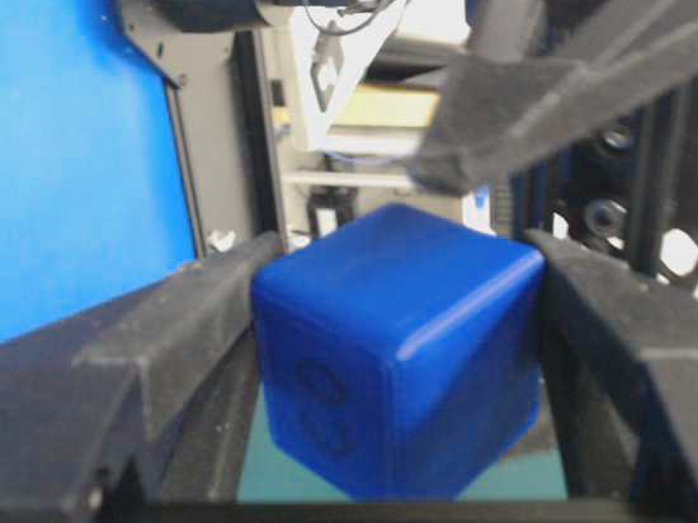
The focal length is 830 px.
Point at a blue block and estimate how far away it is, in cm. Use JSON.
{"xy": [399, 326], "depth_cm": 11.8}
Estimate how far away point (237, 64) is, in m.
0.758
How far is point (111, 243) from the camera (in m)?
0.574
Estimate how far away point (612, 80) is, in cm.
14.2
